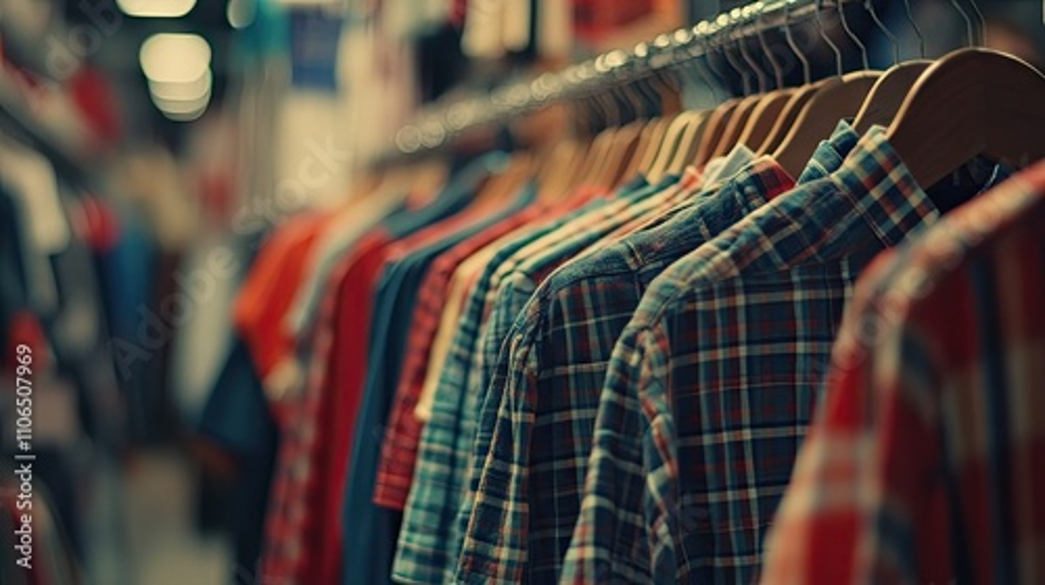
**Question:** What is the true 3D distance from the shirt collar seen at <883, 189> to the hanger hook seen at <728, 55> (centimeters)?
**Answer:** 68.7 cm

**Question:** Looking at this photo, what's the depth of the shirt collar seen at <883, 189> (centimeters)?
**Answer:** 281.2 cm

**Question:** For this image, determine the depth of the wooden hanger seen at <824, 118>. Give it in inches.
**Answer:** 121.2 in

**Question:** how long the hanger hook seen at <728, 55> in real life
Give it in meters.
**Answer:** 0.117 m

